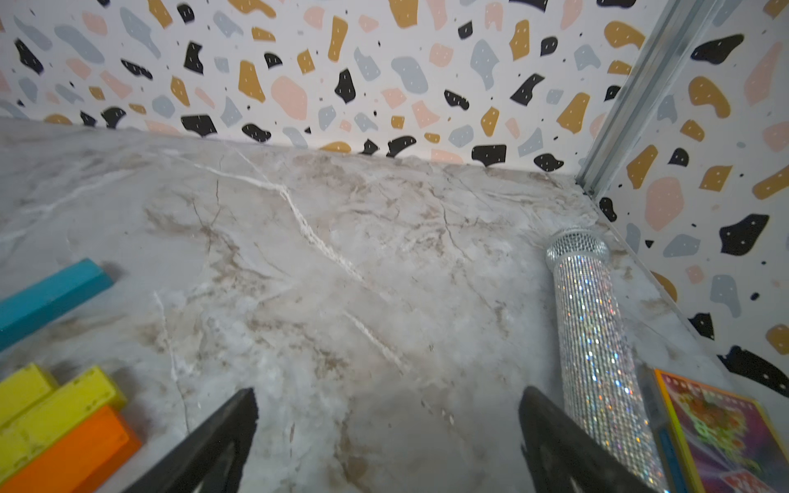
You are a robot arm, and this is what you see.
What depth does the camera see the yellow block at 72,401 at?
a: 0.072 m b: 0.156 m
-> b
What depth does the camera see the orange block at 75,466 at?
a: 0.411 m b: 0.138 m c: 0.238 m
-> b
the move, not forward, that aims the claw at the orange block at 75,466?
a: right 0.157 m, then up 0.066 m b: left 0.157 m, then down 0.066 m c: right 0.157 m, then down 0.066 m d: left 0.157 m, then up 0.066 m
-> b
Say whether the yellow block at 72,401 is left of the gripper.
a: No b: Yes
-> b
